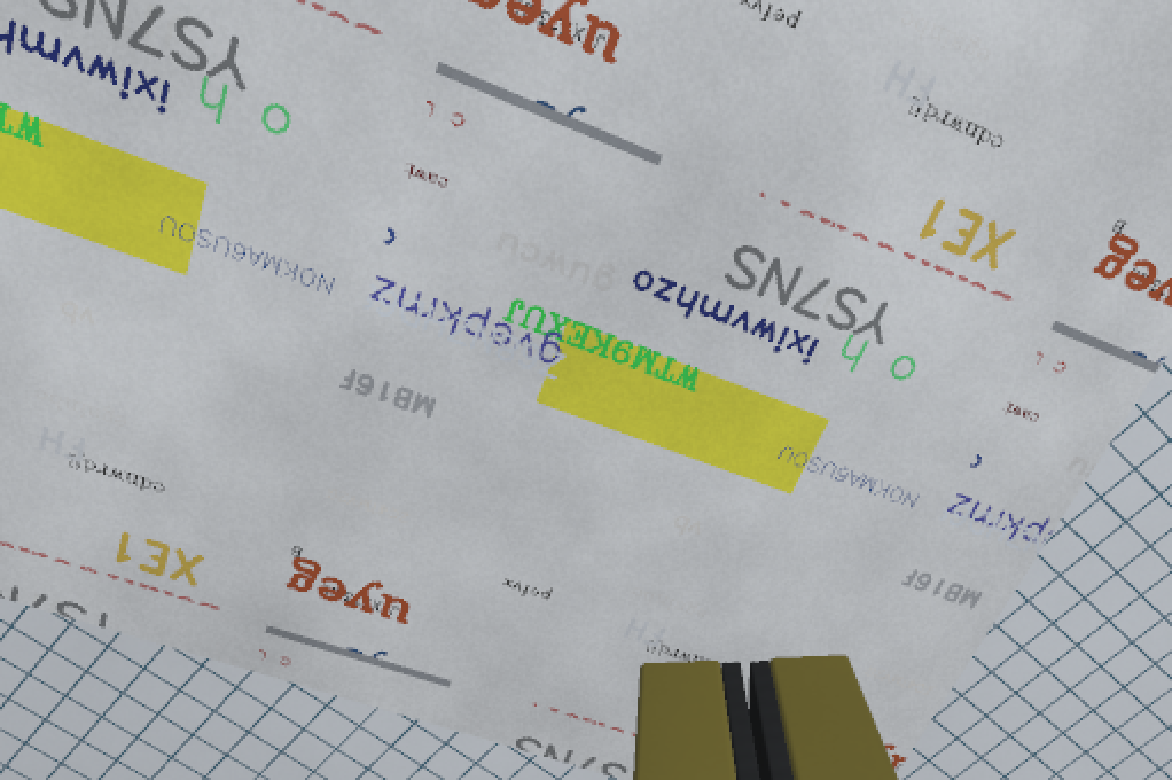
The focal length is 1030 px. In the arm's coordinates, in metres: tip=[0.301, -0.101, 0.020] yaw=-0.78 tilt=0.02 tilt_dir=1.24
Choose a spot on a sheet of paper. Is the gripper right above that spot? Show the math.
Sheet of paper: pixel (588, 264)
Going straight down, the gripper lands at: (695, 405)
Error right in the image ≈ -0.018 m
Error up in the image ≈ 0.026 m
Image right, in the arm's axes = (cos(yaw), sin(yaw)) = (cos(-0.78), sin(-0.78)) = (0.711, -0.703)
Image up, in the arm's axes = (-sin(yaw), cos(yaw)) = (0.703, 0.711)
Move = error right × image right + error up × image up = -0.018 × (0.711, -0.703) + 0.026 × (0.703, 0.711) = (0.005, 0.031) m
New position = tip + move = (0.301, -0.101) + (0.005, 0.031) = (0.306, -0.070) m
Distance to move = √(0.005² + 0.031²) = 0.031 m
Lined up (within 0.02 m)? 0.031 ≥ 0.02, so no
